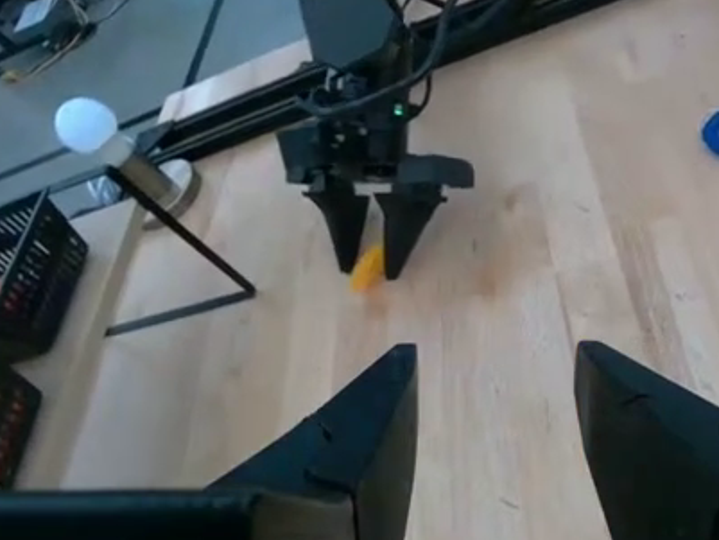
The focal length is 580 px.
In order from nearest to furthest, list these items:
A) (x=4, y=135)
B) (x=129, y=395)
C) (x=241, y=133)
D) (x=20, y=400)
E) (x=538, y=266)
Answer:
(x=20, y=400) → (x=538, y=266) → (x=129, y=395) → (x=241, y=133) → (x=4, y=135)

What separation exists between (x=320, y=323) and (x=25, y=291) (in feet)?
0.703

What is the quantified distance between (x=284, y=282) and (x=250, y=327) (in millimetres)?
52

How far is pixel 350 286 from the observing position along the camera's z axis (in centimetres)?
51.9

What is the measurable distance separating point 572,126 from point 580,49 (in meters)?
0.106

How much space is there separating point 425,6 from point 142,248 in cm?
44.8

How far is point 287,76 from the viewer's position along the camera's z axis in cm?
74.1

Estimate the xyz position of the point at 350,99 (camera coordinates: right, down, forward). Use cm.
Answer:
(-0.5, -12.8, 43.9)

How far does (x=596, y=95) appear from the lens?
502mm

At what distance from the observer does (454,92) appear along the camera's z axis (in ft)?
1.968

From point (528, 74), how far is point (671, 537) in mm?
561

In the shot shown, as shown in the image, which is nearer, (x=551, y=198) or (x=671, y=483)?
(x=671, y=483)

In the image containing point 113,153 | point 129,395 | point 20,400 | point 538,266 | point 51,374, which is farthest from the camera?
point 113,153

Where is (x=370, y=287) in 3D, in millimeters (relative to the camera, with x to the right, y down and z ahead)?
(11, 15, 506)

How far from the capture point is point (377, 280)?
50.8 cm

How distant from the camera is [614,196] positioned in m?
0.434

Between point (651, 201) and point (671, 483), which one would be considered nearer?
point (671, 483)

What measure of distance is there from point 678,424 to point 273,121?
69.1 centimetres

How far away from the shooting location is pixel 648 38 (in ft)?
1.671

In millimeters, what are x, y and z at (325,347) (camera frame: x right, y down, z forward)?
(-27, 64, 495)

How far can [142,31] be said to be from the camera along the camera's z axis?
3666 mm

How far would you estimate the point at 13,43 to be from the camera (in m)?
4.311

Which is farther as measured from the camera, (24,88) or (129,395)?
(24,88)
